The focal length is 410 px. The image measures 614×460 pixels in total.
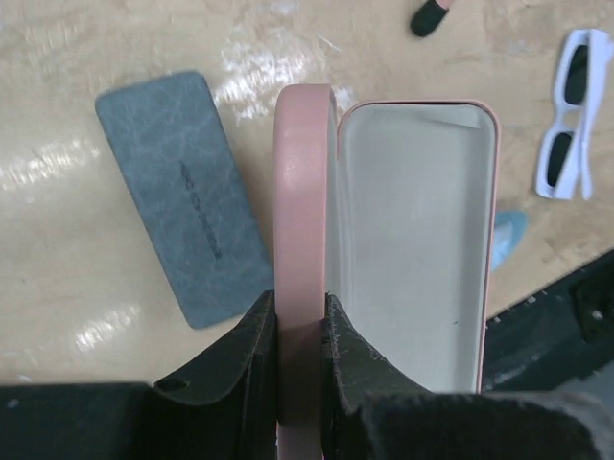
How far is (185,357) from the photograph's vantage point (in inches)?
12.44

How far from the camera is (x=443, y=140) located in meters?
0.178

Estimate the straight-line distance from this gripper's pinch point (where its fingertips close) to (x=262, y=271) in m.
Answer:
0.137

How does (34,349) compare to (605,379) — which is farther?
(605,379)

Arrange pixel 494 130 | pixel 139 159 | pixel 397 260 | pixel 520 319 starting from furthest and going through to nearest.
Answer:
pixel 520 319, pixel 139 159, pixel 397 260, pixel 494 130

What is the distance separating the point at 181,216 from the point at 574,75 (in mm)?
352

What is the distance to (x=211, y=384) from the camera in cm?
7.2

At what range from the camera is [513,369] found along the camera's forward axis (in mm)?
401

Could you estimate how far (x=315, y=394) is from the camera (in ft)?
0.363

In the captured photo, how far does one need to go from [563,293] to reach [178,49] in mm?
412

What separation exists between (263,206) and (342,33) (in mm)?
140

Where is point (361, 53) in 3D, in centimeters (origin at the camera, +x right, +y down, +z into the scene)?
(4.1, -13.2, 30.6)

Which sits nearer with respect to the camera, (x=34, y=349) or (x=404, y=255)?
(x=404, y=255)

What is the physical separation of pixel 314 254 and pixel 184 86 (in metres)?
0.180

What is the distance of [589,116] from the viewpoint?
34.1cm

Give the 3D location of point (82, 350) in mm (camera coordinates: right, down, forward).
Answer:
(-158, 85, 295)

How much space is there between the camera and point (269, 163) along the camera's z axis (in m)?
0.304

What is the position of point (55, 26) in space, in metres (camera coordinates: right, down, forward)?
(-0.152, -0.123, 0.254)

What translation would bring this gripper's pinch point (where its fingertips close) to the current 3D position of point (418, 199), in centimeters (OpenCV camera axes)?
(5.3, -3.9, 3.9)

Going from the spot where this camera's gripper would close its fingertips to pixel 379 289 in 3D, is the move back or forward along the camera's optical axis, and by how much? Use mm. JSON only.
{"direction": "forward", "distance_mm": 53}

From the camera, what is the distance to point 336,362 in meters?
0.084

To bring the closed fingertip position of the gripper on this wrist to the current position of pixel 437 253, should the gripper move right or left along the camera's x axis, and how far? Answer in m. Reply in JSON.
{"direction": "right", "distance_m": 0.064}

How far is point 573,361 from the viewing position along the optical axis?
0.419m

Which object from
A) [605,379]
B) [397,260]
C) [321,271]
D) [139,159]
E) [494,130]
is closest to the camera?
[321,271]

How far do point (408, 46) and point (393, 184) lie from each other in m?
0.181

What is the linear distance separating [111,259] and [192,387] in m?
0.246

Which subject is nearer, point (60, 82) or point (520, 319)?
point (60, 82)
